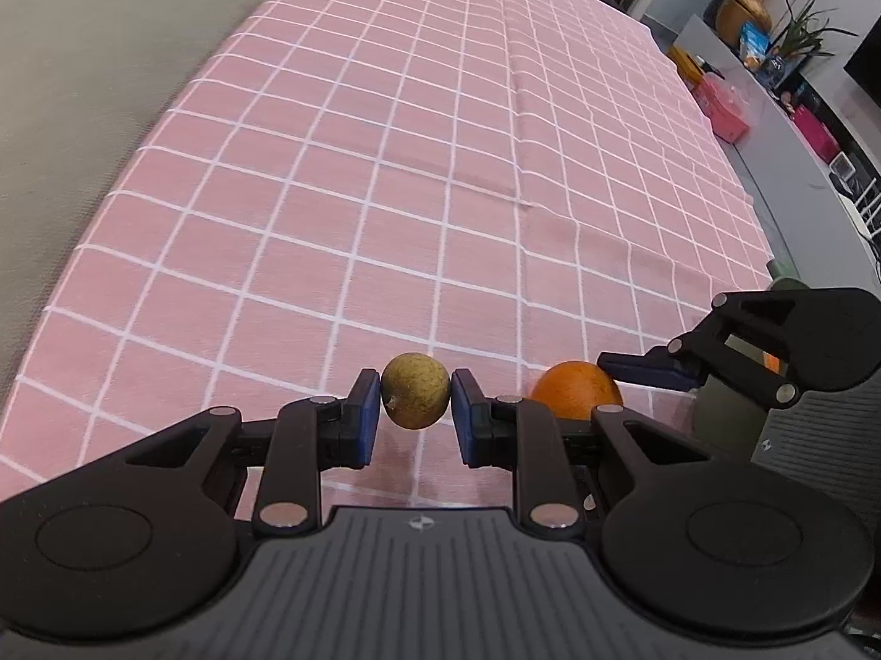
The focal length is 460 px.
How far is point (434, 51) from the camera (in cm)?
39.8
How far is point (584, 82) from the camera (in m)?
0.469
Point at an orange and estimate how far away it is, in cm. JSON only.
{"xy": [573, 389], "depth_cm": 19.3}
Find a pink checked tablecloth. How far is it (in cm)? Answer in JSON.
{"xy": [418, 137], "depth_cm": 31.2}
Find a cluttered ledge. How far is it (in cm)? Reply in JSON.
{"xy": [788, 125], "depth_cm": 138.4}
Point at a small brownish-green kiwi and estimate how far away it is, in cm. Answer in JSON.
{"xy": [416, 389], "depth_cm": 14.1}
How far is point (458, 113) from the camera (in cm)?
34.6
